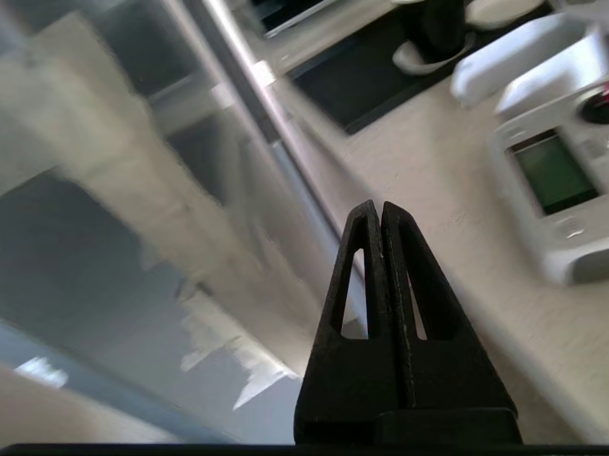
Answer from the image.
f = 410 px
Relative to the camera, the spot at (415,146) sits at a depth of 48.1 cm.
Relative to the camera, the spot at (481,23) sits at a depth of 58.6 cm.
Relative to the camera, the spot at (455,165) sits at a depth of 43.0 cm.
Relative to the camera, the spot at (478,277) sits at a depth of 33.0 cm.
Relative to the camera, the spot at (569,311) sits at a depth of 28.0 cm.
Relative to the camera, the spot at (314,88) sits at a depth of 68.3 cm.
The segment joining the spot at (481,23) and the spot at (314,88) has a length of 27.4 cm.
